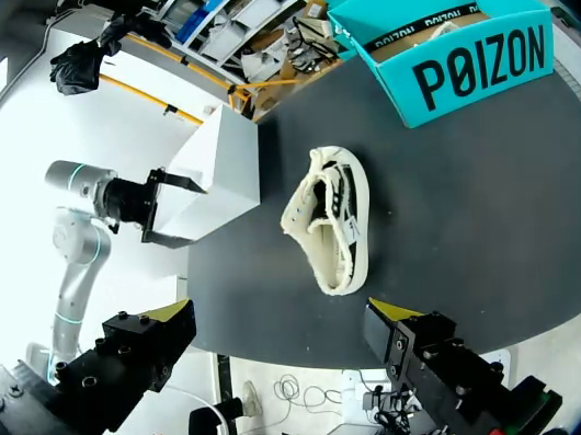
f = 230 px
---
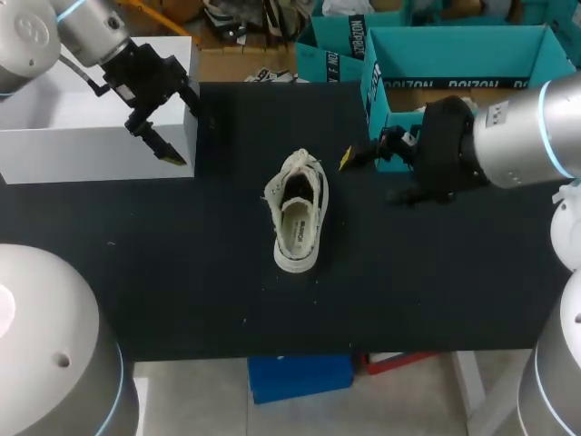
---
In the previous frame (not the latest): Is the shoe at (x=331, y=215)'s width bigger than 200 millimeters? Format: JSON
{"result": false}

